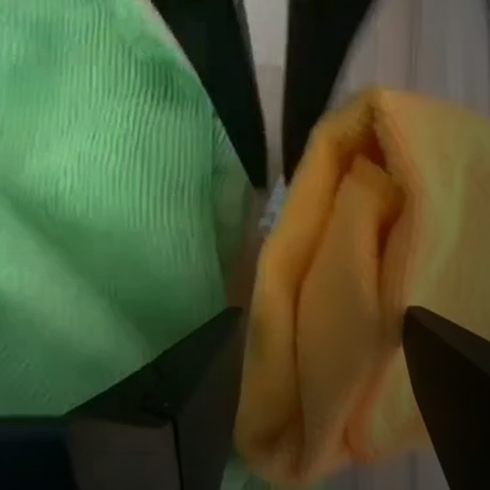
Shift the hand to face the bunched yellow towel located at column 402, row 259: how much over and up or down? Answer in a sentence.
Move 1.6 cm right and 1.6 cm up to align with the bunched yellow towel located at column 402, row 259.
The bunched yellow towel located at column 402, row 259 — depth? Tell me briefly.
Maybe 10.4 cm.
